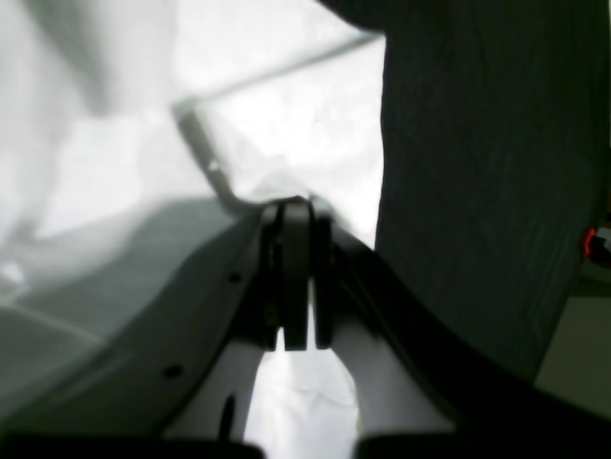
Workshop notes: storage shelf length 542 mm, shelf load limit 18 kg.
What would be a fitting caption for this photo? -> A black gripper reaches down to a crumpled white cloth on a dark surface.
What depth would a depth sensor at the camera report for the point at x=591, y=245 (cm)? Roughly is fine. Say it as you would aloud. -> fifty-four centimetres
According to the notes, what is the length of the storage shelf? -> 542 mm
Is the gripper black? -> Yes, it's black.
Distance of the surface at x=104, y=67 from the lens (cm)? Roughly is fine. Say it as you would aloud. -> seven centimetres
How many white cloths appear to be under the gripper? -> There appears to be one white cloth.
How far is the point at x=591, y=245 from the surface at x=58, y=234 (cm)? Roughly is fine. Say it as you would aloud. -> sixty-eight centimetres
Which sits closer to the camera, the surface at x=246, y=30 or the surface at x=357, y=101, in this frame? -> the surface at x=246, y=30
